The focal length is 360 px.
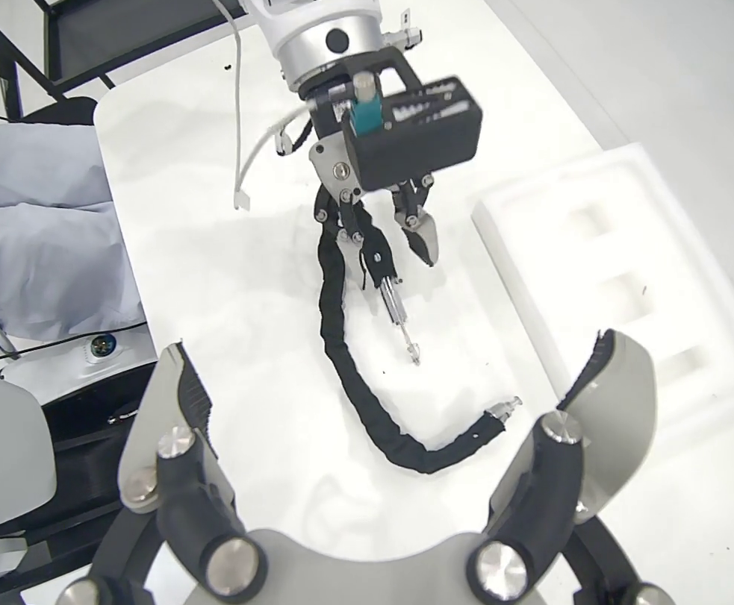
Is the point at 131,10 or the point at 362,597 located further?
the point at 131,10

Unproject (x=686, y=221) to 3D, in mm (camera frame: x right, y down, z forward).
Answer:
(359, -93, 371)

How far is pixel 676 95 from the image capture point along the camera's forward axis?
1.134 meters

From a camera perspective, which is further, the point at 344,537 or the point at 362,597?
the point at 344,537

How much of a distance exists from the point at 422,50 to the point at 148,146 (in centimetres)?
40.6

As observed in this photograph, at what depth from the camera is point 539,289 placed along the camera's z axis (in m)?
0.367

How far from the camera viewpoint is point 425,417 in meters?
0.375

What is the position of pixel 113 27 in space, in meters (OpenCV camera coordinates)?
(-0.627, -0.680, 0.867)

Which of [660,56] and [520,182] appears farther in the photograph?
[660,56]

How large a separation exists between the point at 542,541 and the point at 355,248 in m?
0.265

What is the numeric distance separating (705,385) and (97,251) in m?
0.828

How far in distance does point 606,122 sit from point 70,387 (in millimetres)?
1618

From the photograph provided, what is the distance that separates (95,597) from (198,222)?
463 mm

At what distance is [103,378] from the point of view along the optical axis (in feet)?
2.220

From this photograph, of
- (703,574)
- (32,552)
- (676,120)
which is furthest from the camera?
(676,120)

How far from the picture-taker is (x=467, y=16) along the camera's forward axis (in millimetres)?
513

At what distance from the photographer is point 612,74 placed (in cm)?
116.8

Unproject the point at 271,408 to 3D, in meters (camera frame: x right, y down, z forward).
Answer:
(-0.107, 0.116, 0.392)

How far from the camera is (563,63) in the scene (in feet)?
3.914

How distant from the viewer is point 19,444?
365 millimetres

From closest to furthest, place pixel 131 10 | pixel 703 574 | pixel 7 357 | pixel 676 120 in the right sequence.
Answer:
1. pixel 703 574
2. pixel 7 357
3. pixel 131 10
4. pixel 676 120

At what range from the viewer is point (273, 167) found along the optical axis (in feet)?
1.566

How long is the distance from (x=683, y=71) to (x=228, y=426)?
5.819ft
